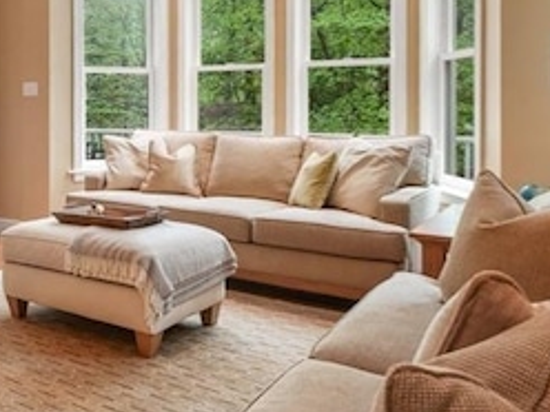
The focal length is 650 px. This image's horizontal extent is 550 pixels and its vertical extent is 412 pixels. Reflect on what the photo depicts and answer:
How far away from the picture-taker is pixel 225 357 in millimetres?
3125

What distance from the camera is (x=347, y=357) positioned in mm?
1956

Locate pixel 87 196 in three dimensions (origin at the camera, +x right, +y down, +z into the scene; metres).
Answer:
(-1.37, -0.06, 4.63)

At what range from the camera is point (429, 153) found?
4550 millimetres

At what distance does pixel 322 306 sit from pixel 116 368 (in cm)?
155

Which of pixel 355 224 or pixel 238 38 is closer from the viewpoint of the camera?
pixel 355 224

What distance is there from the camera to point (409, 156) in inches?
173

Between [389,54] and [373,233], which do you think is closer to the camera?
[373,233]

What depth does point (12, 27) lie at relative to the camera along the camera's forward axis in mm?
5107

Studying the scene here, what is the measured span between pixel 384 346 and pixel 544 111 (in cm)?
218

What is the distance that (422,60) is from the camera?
4.81 m

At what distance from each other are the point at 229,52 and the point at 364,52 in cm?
110

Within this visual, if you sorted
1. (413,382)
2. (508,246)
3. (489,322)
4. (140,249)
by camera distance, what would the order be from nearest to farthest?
(413,382), (489,322), (508,246), (140,249)

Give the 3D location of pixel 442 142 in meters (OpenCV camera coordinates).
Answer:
(1.10, -0.47, 4.92)

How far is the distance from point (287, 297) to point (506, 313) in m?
3.09

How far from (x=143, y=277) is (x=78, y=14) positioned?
314 cm

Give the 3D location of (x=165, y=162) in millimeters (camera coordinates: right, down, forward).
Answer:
(-814, -318, 4754)

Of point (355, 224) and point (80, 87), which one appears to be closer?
point (355, 224)

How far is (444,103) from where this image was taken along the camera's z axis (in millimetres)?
4856

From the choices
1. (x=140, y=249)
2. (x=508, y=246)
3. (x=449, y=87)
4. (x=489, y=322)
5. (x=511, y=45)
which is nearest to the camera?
(x=489, y=322)

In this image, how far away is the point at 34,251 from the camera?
10.1ft

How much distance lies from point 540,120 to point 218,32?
107 inches

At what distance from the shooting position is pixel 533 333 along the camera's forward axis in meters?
1.01
